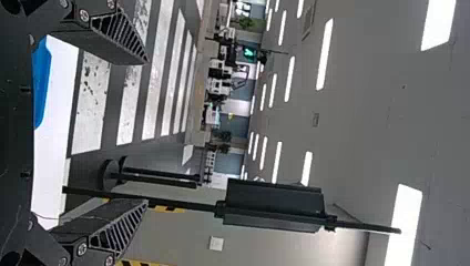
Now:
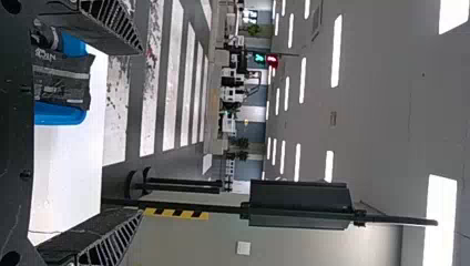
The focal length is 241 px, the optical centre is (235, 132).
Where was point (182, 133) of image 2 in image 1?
[163, 123]
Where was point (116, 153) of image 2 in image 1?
[92, 140]
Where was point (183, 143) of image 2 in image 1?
[164, 133]
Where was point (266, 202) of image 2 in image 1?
[241, 202]
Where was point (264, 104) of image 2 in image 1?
[250, 99]
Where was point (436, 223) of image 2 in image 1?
[399, 231]
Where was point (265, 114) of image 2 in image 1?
[250, 109]
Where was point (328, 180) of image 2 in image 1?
[305, 182]
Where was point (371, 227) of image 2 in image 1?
[341, 232]
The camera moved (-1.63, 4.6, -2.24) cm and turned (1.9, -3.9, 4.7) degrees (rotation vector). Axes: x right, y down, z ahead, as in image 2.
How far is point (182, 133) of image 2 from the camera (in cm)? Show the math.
Same point in image 1: (163, 123)
Lens distortion: small
Corrected for the turn = (163, 123) rotated by (-1.9, 3.9, -4.7) degrees = (180, 136)
Shift in y = 136 − 133 = 3 px, too small to triangulate
Estimated depth ≈ 422.2 cm
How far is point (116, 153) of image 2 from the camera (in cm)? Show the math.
Same point in image 1: (92, 140)
Lens distortion: small
Corrected for the turn = (92, 140) rotated by (-1.9, 3.9, -4.7) degrees = (114, 158)
Shift in y = 158 − 153 = 5 px, too small to triangulate
Estimated depth ≈ 208.3 cm
